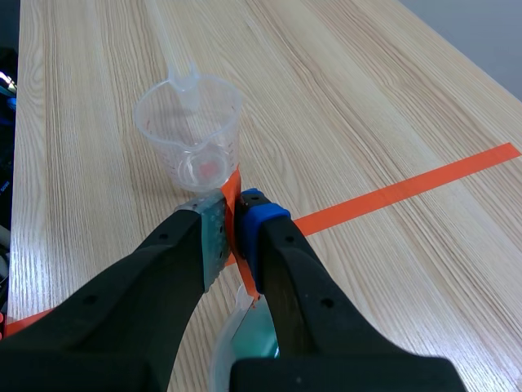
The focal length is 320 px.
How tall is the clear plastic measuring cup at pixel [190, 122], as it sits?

About 3.2 inches.

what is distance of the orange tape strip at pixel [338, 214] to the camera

About 12.5 inches.

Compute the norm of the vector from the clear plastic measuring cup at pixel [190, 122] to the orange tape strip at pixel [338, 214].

About 8.1 inches.

